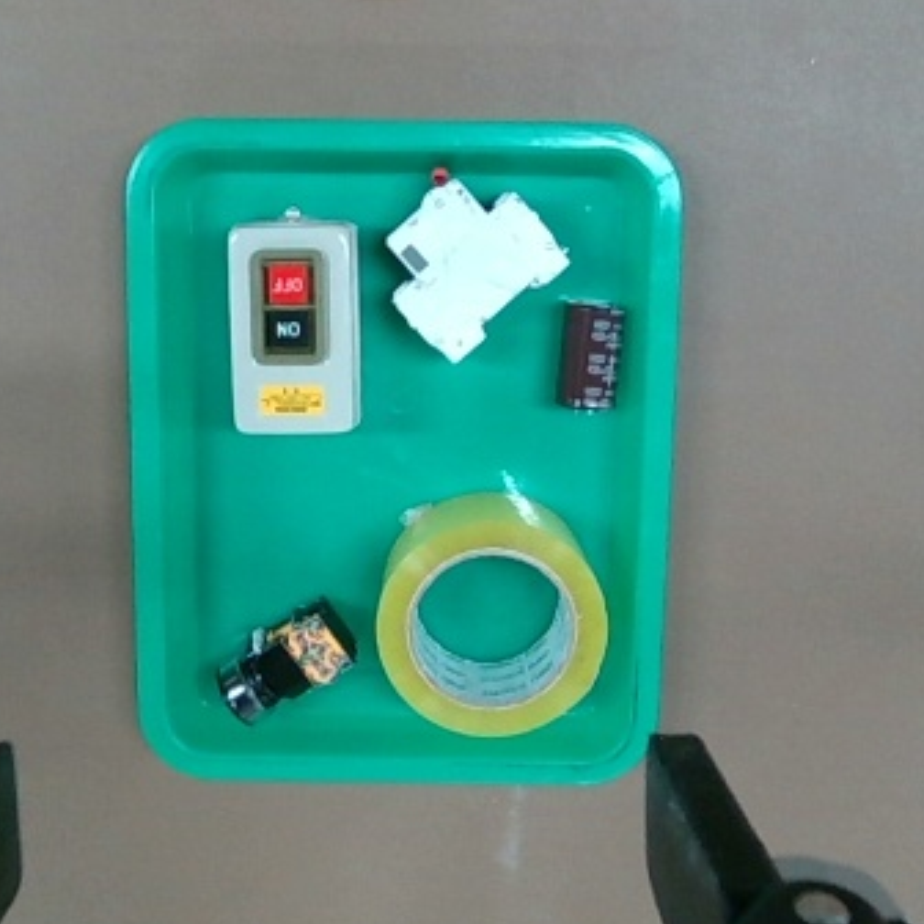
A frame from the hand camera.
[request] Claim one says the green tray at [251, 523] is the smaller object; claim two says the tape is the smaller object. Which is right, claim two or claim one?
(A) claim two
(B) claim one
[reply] A
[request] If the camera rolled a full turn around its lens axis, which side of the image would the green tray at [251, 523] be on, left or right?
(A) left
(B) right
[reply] A
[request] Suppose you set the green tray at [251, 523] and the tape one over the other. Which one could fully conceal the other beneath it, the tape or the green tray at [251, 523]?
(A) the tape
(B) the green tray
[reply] B
